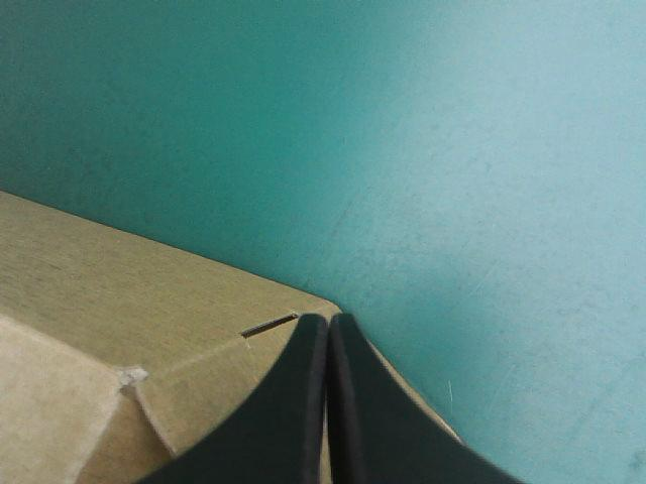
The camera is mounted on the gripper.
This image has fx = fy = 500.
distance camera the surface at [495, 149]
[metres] 0.286 m
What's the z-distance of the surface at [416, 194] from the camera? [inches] 11.6 in
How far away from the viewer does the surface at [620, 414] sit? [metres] 0.257 m
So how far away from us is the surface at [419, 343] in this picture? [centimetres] 28.3 cm
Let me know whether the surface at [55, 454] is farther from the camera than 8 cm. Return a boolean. True
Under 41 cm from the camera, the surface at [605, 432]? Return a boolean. True
